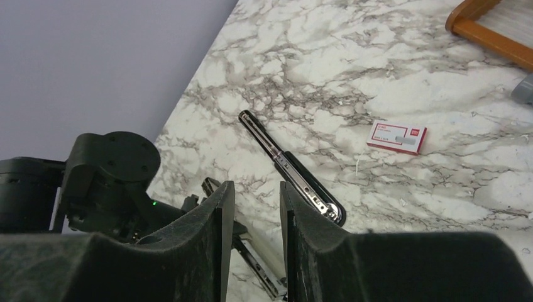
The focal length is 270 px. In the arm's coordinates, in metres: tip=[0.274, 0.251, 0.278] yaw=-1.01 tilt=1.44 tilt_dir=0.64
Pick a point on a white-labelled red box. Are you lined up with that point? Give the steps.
White-labelled red box: at (396, 136)
Spot straight below the gripper: (371, 259)
Error right in the image ≈ 0.067 m
Error up in the image ≈ 0.152 m
Image right, in the arm's axes = (cos(yaw), sin(yaw)) = (cos(-1.01), sin(-1.01)) = (0.532, -0.847)
Image up, in the arm's axes = (-sin(yaw), cos(yaw)) = (0.847, 0.532)
Move = error right × image right + error up × image up = 0.067 × (0.532, -0.847) + 0.152 × (0.847, 0.532) = (0.164, 0.024) m
Target = tip + move = (0.274, 0.251) + (0.164, 0.024) = (0.438, 0.275) m
Distance to move = √(0.164² + 0.024²) = 0.166 m
Lined up (within 0.02 m)? 0.166 ≥ 0.02, so no
